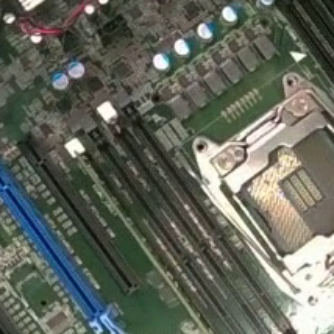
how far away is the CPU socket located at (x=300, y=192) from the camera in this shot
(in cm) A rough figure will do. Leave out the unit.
31
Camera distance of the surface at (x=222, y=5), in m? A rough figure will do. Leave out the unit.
0.31
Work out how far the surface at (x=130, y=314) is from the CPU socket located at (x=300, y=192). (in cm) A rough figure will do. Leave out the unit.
10
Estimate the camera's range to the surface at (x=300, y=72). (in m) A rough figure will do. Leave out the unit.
0.31
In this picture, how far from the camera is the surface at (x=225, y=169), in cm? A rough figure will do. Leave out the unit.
30
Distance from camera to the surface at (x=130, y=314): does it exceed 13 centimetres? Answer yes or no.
Yes.
